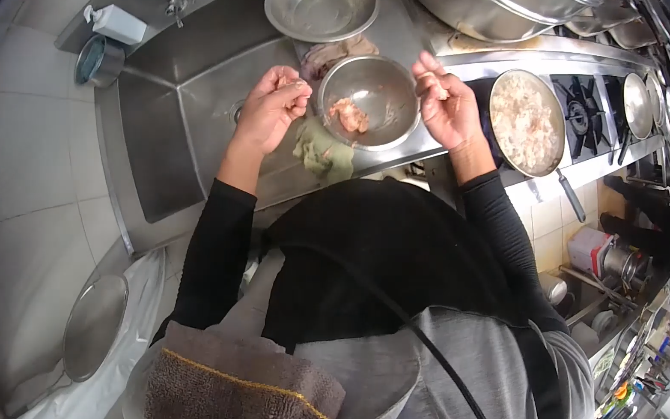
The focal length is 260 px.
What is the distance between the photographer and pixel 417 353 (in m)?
0.16

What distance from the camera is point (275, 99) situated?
0.33 metres

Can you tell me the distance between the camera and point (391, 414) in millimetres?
121

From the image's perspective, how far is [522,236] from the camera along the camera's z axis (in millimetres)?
318

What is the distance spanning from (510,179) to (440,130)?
0.41m

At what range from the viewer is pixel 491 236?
11.98 inches

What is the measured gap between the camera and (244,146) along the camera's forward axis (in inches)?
13.32

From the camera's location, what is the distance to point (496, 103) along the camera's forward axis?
51.7 cm

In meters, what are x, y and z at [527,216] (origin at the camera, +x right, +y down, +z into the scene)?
(1.212, 0.032, 1.339)

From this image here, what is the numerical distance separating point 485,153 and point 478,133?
0.03 meters

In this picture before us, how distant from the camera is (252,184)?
0.37m

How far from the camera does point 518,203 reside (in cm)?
137.5

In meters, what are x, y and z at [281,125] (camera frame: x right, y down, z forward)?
(-0.080, -0.125, 0.371)

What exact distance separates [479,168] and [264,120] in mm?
309

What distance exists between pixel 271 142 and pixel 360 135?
21.7 centimetres

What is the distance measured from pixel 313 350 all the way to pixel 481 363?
12.4 cm

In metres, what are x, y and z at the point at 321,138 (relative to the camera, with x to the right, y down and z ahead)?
(-0.024, -0.129, 0.471)

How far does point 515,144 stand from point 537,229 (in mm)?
1212
